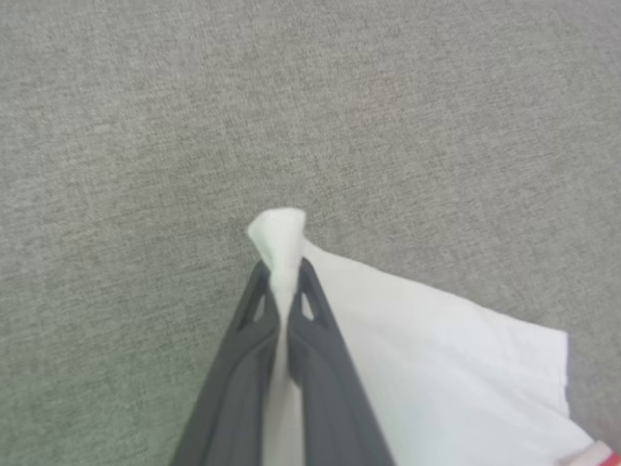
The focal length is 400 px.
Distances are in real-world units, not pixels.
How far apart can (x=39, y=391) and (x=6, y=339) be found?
0.062 feet

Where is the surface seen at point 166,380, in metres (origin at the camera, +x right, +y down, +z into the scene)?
(-0.045, 0.046, 0.122)

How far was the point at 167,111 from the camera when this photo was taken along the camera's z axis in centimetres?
14.4

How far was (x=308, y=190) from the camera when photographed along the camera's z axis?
0.148 m

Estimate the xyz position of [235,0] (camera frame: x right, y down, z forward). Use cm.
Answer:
(-3.1, -9.7, 16.5)

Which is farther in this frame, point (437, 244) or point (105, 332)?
point (437, 244)

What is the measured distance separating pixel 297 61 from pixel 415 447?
0.489ft

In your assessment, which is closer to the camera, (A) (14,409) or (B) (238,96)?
(A) (14,409)

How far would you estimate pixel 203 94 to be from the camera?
14.9 centimetres

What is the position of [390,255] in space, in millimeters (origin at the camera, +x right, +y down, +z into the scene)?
(30, 8, 149)

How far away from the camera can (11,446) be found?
0.108 m

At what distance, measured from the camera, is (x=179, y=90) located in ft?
0.484

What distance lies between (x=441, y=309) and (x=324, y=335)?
81 millimetres

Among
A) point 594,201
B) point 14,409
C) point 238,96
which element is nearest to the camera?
point 14,409

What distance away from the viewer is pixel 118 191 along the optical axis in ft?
0.435

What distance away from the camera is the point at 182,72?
0.150 m

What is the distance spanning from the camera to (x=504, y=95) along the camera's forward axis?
182 mm

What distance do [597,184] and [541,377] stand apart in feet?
0.308

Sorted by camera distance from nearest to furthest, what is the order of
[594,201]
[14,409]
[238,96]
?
[14,409] < [238,96] < [594,201]

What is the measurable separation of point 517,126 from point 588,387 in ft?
0.370

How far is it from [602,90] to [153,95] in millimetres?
211

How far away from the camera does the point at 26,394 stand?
112mm
